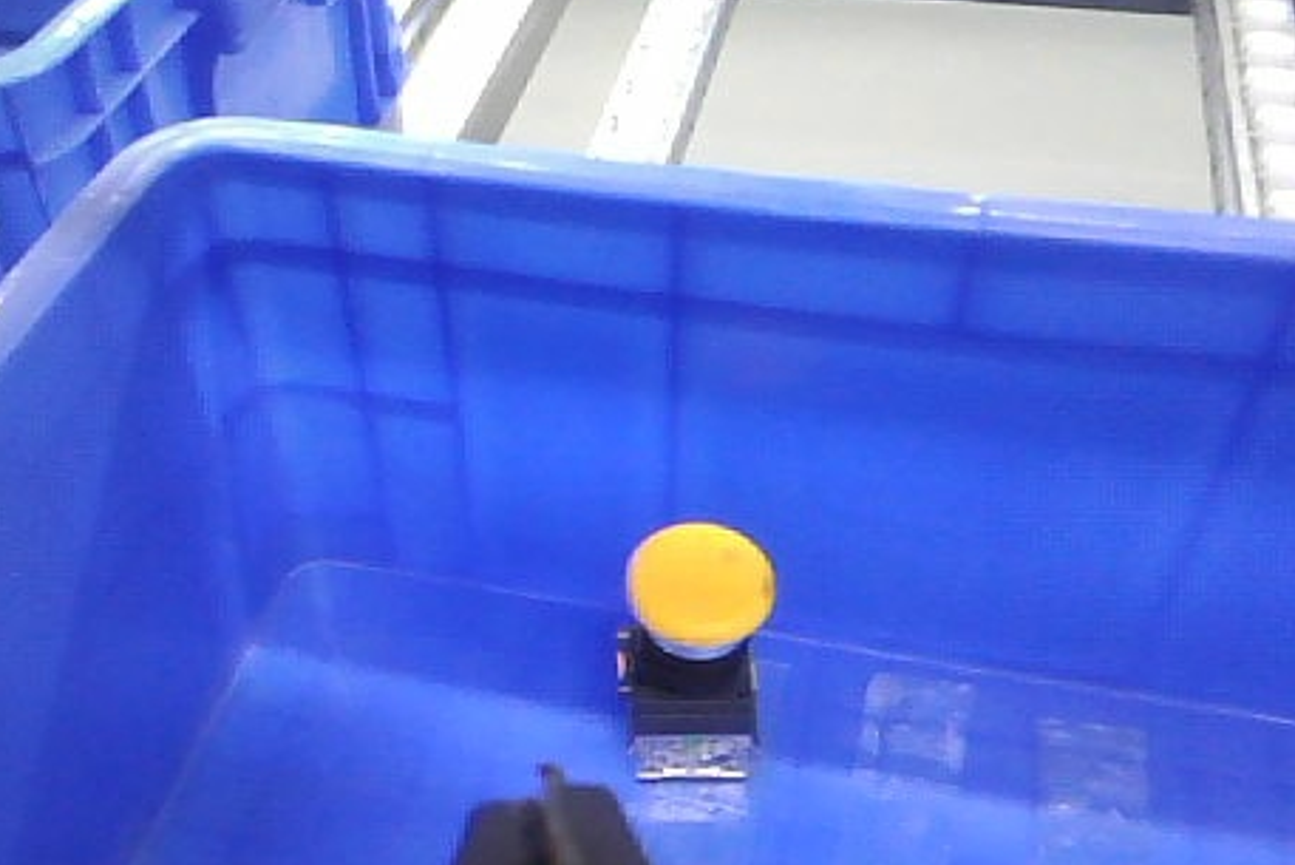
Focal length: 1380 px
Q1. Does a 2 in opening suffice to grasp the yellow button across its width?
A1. Yes

